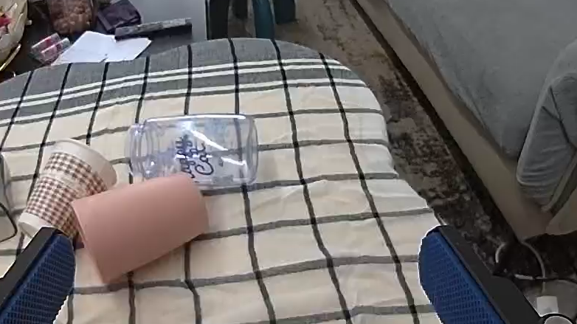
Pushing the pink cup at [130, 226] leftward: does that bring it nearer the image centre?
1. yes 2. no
2
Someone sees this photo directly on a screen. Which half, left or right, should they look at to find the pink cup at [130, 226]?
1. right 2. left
2
